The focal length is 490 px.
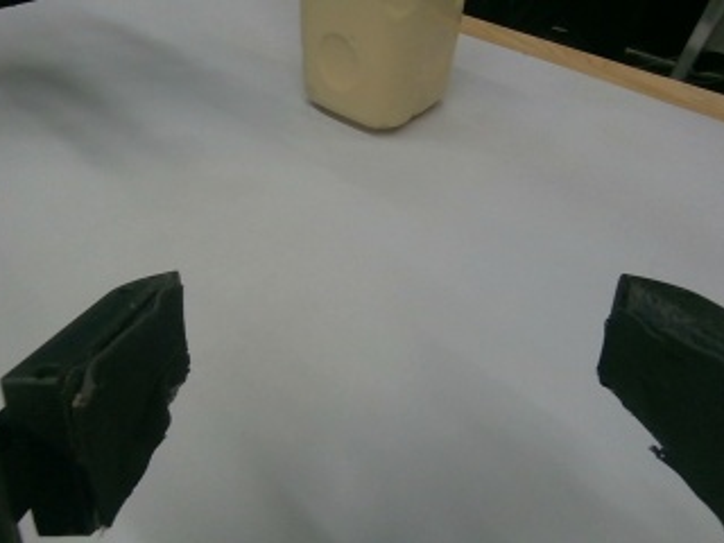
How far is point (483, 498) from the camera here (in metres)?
0.165

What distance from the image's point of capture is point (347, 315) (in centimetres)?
21.6

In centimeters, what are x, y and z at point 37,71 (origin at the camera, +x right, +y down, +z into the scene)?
(-24.3, -15.0, 35.6)

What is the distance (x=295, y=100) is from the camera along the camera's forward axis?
344 mm

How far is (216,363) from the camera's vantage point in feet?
0.641

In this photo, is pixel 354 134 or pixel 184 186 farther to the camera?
pixel 354 134

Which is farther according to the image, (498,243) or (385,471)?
(498,243)

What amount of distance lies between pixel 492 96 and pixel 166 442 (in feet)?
1.033

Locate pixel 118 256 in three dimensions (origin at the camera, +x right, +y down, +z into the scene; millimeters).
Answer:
(-117, -7, 233)

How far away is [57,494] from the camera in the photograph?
6.1 cm

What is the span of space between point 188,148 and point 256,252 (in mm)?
104

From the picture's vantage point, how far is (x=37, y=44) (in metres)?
0.388

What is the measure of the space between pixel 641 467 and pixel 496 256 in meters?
0.109

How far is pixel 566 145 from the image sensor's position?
32.0 centimetres

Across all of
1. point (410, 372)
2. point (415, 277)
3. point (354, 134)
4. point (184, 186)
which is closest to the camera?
point (410, 372)

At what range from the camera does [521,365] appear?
203 millimetres

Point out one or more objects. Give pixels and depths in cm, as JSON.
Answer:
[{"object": "cup", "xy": [381, 50], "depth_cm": 27.4}]

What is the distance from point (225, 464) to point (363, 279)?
0.101 m
